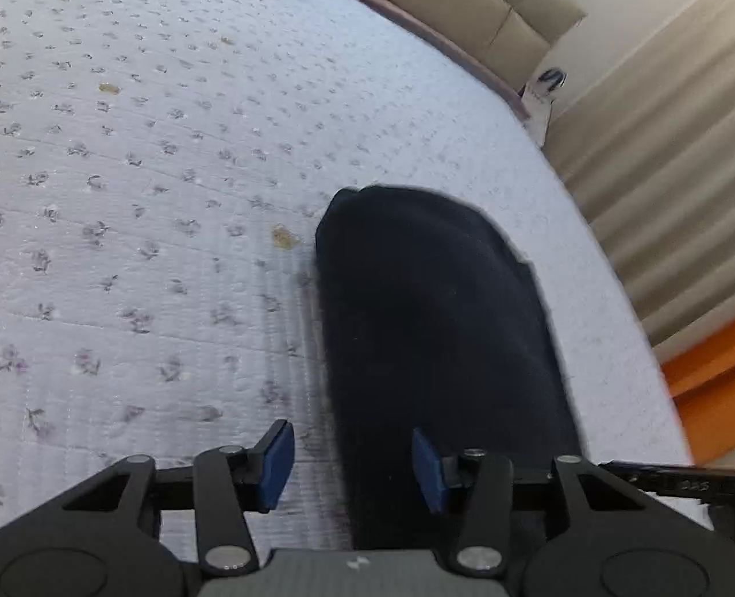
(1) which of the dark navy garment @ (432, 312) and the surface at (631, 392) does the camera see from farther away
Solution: I'd go with the surface at (631, 392).
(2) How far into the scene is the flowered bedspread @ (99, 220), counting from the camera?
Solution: I'd estimate 23.3 cm.
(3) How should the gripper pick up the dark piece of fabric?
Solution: Pinch a raised edge or fold of the fabric and lift it gently.
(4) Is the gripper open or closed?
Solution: It is open.
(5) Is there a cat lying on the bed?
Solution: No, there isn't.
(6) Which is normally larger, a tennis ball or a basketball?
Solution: A basketball is normally larger than a tennis ball.
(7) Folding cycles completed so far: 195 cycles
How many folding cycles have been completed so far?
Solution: 195 cycles
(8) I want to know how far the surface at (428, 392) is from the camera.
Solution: Roughly 21.9 cm from the viewpoint.
